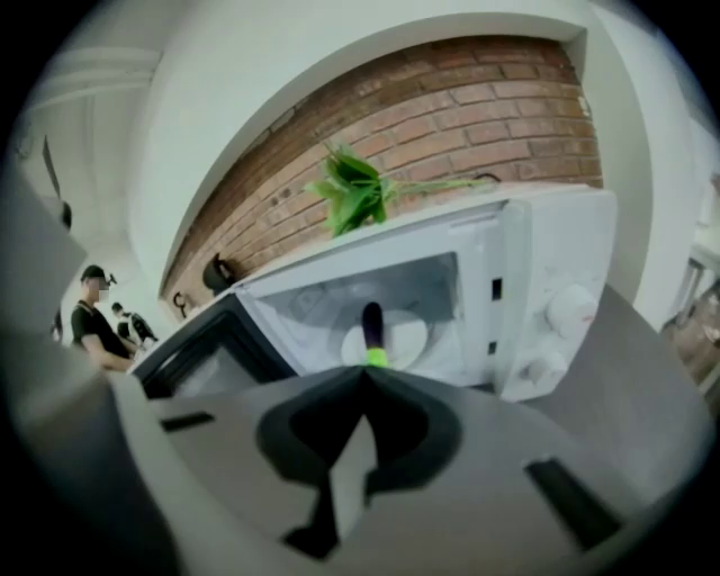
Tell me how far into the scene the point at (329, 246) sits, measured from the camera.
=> Roughly 14.7 centimetres from the viewpoint.
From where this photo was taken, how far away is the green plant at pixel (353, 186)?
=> Around 18.2 centimetres.
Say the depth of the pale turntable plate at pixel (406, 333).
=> 29.5 centimetres, roughly.
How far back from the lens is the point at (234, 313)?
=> About 21.9 centimetres from the camera.
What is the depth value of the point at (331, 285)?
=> Its depth is about 45.7 centimetres.
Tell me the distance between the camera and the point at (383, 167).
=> Around 41.3 centimetres.
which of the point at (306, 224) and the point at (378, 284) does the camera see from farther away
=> That's the point at (306, 224).
